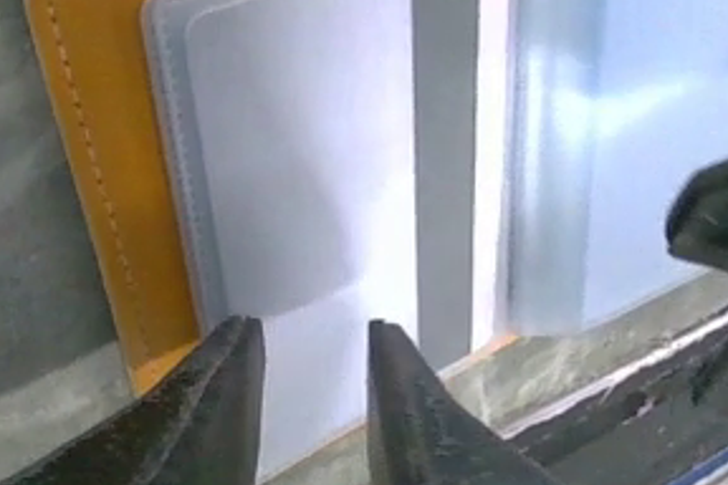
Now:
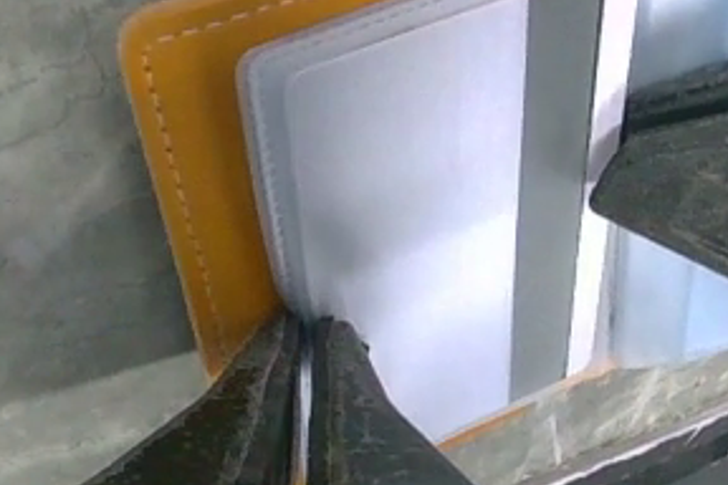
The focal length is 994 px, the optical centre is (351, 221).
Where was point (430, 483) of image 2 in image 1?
on the gripper
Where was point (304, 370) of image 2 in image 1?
moved
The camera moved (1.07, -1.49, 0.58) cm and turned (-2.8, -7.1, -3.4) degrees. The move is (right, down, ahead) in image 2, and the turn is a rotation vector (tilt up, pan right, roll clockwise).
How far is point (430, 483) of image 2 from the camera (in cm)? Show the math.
Same point in image 1: it moves with the camera, so can't triangulate
Depth by eye ≈ 8.5 cm
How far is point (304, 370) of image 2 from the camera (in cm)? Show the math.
Same point in image 1: it moved, so can't triangulate
Depth by eye ≈ 13.4 cm
